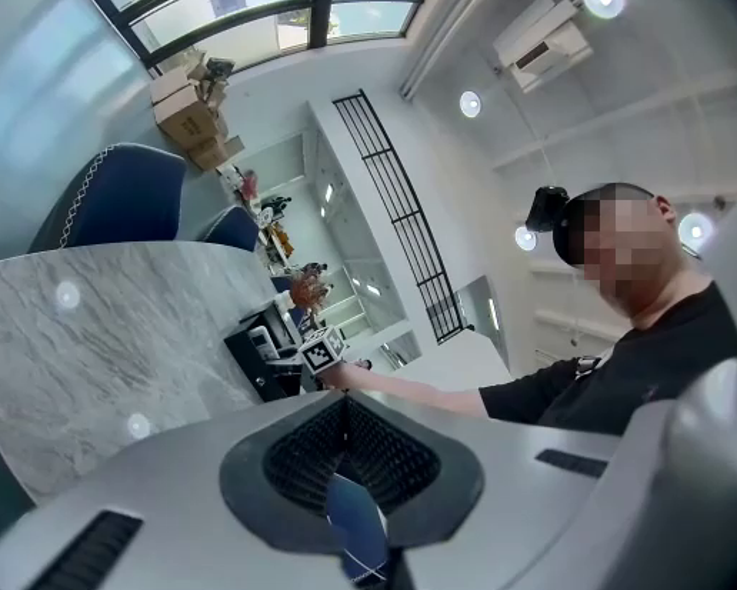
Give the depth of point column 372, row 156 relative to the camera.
roughly 3.89m

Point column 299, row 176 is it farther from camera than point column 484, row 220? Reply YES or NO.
YES

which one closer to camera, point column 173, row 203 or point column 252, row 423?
point column 252, row 423

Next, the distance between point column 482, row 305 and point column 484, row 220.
roughly 2.12m

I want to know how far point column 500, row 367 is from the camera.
roughly 3.56m

